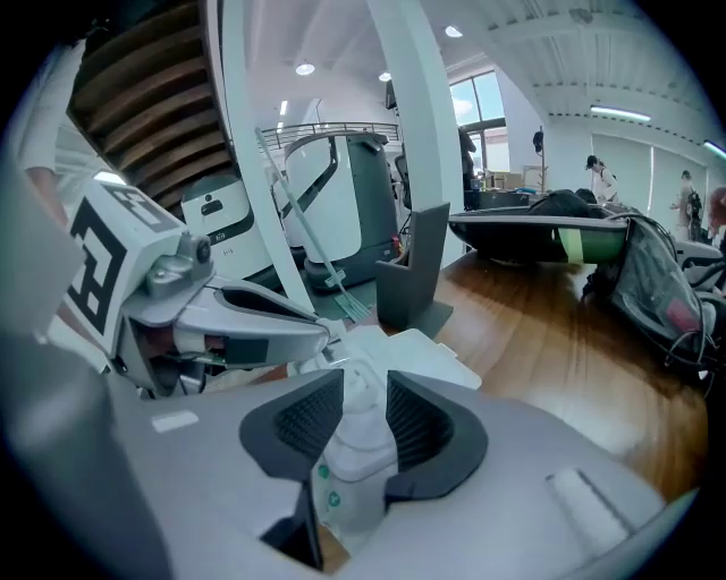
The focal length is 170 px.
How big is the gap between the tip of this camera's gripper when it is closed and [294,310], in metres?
0.07

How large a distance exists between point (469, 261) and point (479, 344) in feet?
0.89

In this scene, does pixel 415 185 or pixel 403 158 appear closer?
pixel 415 185

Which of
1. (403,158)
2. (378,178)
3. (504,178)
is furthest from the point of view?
(504,178)

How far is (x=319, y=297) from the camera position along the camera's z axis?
1230 millimetres

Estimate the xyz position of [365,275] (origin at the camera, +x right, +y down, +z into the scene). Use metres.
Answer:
(0.005, -0.083, 1.209)

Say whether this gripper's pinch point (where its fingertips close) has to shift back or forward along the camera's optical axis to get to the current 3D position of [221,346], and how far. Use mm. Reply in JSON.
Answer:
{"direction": "back", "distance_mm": 28}

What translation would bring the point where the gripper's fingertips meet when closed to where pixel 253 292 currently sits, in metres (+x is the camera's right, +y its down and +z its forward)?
(-0.089, -0.048, 0.025)

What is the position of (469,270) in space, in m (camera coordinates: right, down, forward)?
(0.234, -0.039, 0.350)

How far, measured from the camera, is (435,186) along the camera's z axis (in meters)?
0.78

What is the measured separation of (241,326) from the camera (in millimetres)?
85

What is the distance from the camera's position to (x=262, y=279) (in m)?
1.28

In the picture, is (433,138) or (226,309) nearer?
(226,309)

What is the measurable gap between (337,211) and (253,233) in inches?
28.97

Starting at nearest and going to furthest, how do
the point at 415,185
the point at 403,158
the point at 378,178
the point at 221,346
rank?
1. the point at 221,346
2. the point at 415,185
3. the point at 378,178
4. the point at 403,158

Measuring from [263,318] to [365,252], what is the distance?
1.08 m

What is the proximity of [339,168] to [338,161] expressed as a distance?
0.138 ft

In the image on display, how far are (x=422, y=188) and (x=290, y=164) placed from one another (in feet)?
2.62

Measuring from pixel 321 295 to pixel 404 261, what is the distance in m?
1.07

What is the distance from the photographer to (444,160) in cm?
69.3

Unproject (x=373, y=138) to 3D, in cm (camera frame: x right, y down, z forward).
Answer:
(5.6, -96.0, 89.7)

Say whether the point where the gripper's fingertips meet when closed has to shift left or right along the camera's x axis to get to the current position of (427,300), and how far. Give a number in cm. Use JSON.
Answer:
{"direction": "right", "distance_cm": 9.9}

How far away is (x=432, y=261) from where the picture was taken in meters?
0.20

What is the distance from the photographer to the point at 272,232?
66.0 centimetres

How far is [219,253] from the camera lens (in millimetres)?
1036

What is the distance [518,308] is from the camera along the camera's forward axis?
8.53 inches

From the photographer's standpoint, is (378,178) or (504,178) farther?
(504,178)
